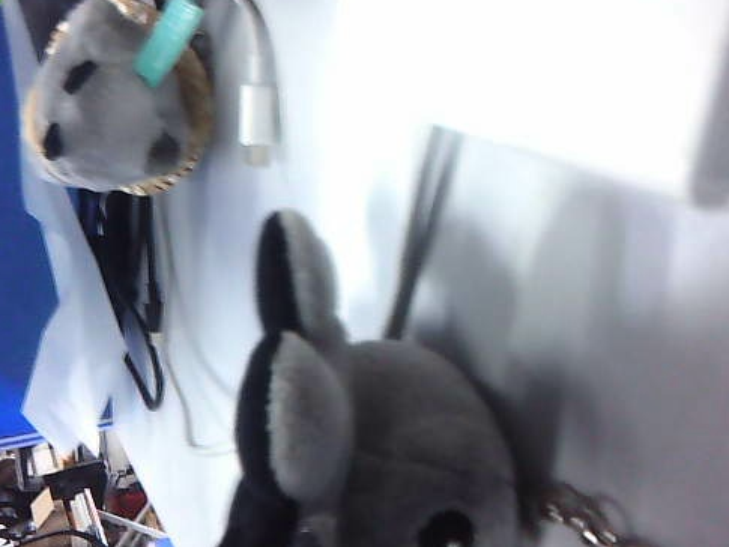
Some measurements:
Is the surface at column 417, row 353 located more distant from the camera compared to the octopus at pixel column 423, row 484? Yes.
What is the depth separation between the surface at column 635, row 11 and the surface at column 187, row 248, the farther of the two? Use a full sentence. The difference in camera distance, the surface at column 187, row 248 minus the surface at column 635, row 11, is 24.9 cm.
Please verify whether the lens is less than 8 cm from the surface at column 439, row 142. No.
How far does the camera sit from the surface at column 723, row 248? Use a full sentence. The range from the camera to the surface at column 723, row 248 is 9.3 cm.
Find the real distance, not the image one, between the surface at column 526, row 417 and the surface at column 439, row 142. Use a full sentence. The segment joining the surface at column 526, row 417 and the surface at column 439, row 142 has a length of 5.7 cm.
